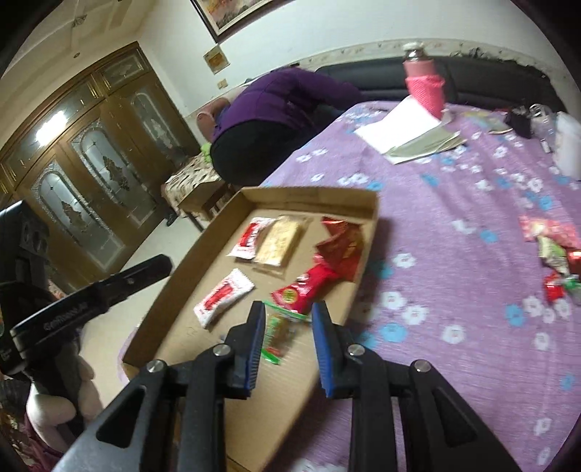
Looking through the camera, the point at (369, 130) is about 41 cm away.
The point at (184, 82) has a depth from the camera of 209 cm.
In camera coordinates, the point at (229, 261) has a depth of 29 cm.
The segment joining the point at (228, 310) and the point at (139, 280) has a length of 12 cm.
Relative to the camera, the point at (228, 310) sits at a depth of 23 cm.
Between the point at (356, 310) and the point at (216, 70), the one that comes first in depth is the point at (356, 310).
